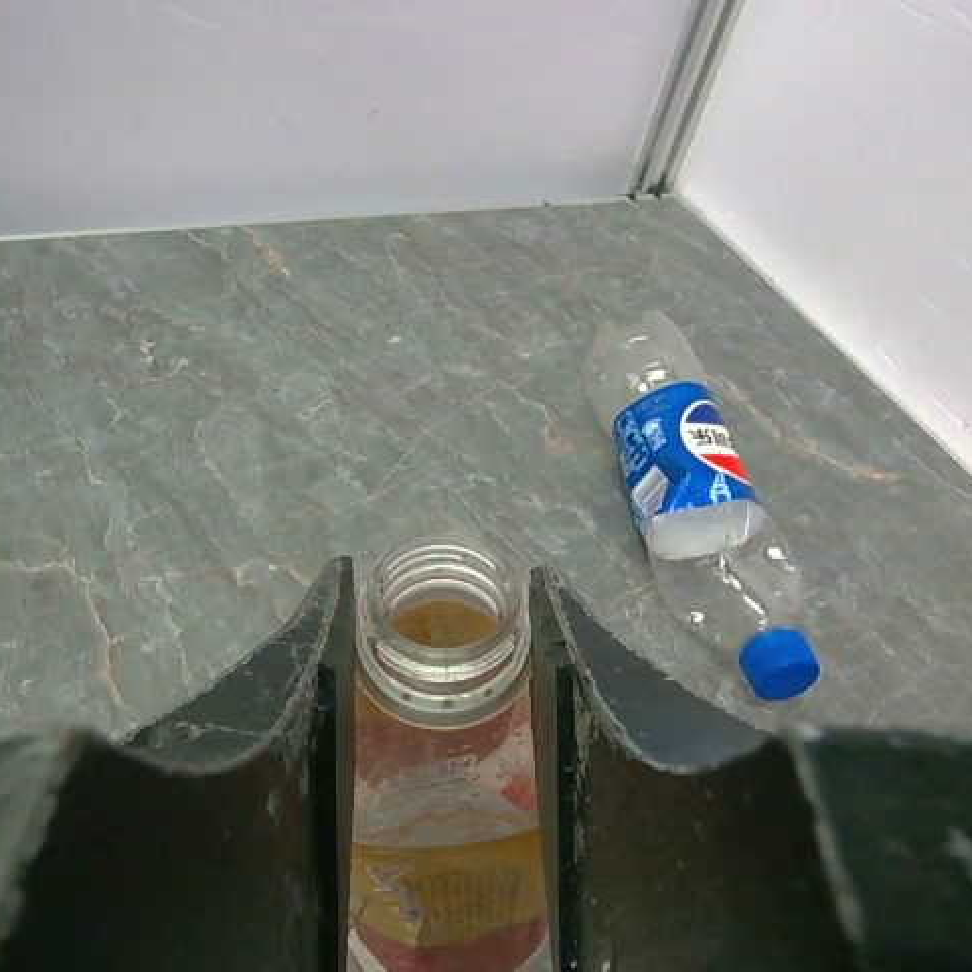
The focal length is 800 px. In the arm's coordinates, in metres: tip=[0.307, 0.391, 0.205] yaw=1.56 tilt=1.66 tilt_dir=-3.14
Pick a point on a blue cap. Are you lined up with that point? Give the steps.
Blue cap: at (776, 659)
Going straight down, the gripper lands at: (354, 904)
Gap right in the picture ≈ 0.166 m
Gap up in the picture ≈ 0.088 m
Picture right, in the arm's axes = (cos(yaw), sin(yaw)) = (cos(1.56), sin(1.56)) = (0.011, 1.000)
Picture up, in the arm's axes = (-sin(yaw), cos(yaw)) = (-1.000, 0.011)
Move = gap right × picture right + gap up × picture up = 0.166 × (0.011, 1.000) + 0.088 × (-1.000, 0.011) = (-0.086, 0.167) m
Goal = tip + move = (0.307, 0.391) + (-0.086, 0.167) = (0.221, 0.558) m
Length of the move = √((-0.086)² + 0.167²) = 0.188 m
Lined up (within 0.02 m)? 0.188 ≥ 0.02, so no
